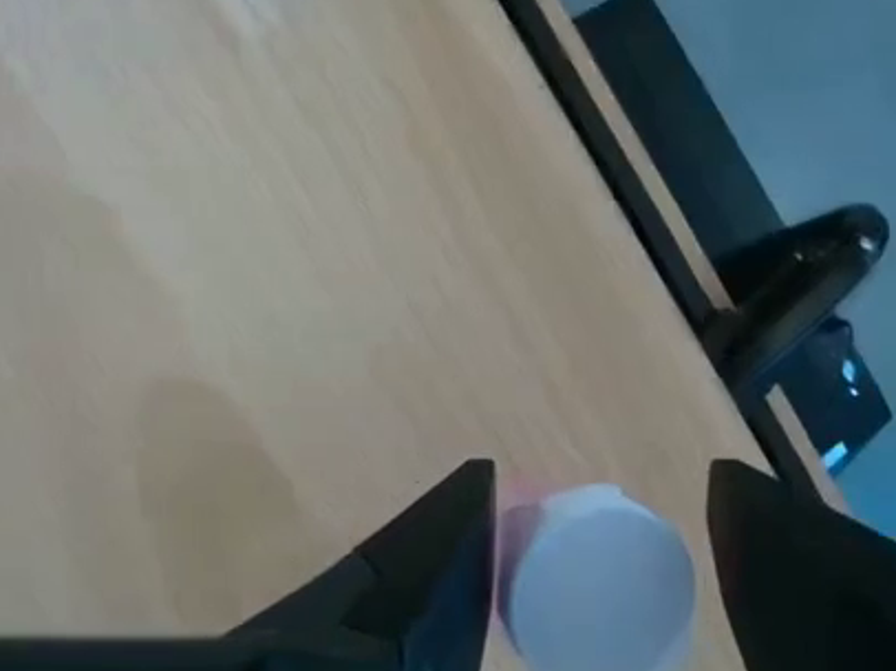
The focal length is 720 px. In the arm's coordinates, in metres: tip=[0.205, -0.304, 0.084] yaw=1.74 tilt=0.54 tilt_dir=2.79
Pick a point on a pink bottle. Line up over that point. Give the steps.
Pink bottle: pixel (592, 592)
Spot straight below the gripper: (592, 506)
Offset right in the image ≈ -0.006 m
Offset up in the image ≈ -0.010 m
Image right, in the arm's axes = (cos(yaw), sin(yaw)) = (cos(1.74), sin(1.74)) = (-0.168, 0.986)
Image up, in the arm's axes = (-sin(yaw), cos(yaw)) = (-0.986, -0.168)
Move = offset right · image right + offset up · image up = -0.006 · (-0.168, 0.986) + (-0.010) · (-0.986, -0.168) = (0.011, -0.004) m
Target = tip + move = (0.205, -0.304) + (0.011, -0.004) = (0.216, -0.308) m
Distance to move = √(0.011² + (-0.004)²) = 0.012 m
Lined up already (within 0.02 m)? 0.012 < 0.02, so yes
